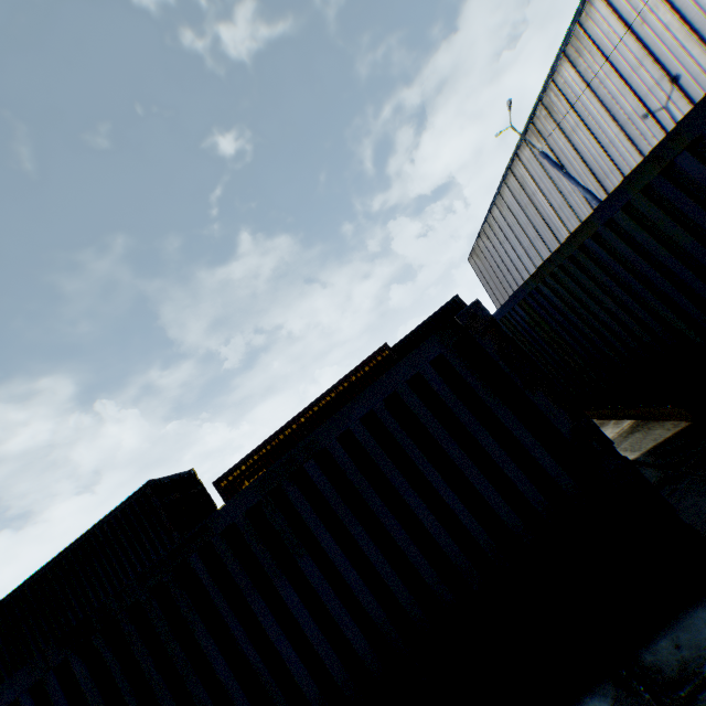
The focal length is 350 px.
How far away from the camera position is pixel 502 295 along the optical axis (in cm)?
3794

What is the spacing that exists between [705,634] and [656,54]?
2079 cm

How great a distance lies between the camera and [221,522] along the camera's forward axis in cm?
349

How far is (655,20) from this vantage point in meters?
13.8

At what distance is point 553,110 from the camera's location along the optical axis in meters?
20.4

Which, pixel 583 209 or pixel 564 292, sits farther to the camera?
pixel 583 209

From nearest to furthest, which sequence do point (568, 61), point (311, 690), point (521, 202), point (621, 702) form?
point (621, 702) < point (311, 690) < point (568, 61) < point (521, 202)

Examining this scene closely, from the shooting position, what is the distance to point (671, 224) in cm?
339

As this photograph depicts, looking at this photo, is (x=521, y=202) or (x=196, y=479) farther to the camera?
(x=521, y=202)

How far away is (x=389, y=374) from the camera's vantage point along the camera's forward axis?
11.6 ft

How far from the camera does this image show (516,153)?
2522cm

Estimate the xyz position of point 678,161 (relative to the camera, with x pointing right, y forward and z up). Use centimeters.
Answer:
(276, 298, 162)

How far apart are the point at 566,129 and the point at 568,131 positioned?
0.68 ft

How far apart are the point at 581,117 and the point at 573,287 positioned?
791 inches

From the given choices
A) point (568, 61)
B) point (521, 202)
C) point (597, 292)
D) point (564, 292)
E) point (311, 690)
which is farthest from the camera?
point (521, 202)

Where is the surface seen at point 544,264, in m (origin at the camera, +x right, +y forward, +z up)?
(2.91, 5.37, 1.35)

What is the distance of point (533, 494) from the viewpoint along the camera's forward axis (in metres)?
3.21

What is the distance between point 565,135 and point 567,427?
78.9 ft

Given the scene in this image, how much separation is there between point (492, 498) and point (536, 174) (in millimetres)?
27438

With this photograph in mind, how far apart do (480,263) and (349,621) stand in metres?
40.9

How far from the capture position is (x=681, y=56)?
44.6 ft

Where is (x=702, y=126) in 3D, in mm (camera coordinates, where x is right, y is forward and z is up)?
(2656, 2686, 1725)

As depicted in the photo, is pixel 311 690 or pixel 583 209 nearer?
pixel 311 690
